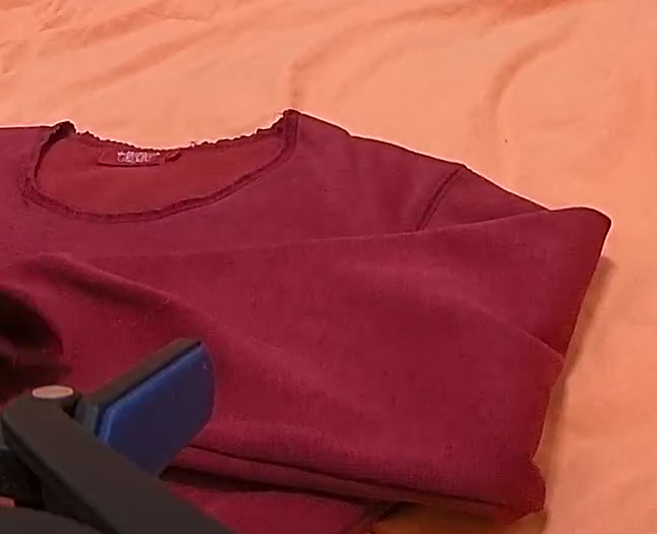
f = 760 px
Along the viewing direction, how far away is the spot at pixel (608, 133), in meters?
0.375
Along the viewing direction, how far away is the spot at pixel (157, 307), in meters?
0.291
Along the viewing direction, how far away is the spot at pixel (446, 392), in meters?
0.235
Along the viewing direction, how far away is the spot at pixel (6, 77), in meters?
0.625
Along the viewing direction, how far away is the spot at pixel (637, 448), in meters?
0.223
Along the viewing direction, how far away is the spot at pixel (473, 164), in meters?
0.381
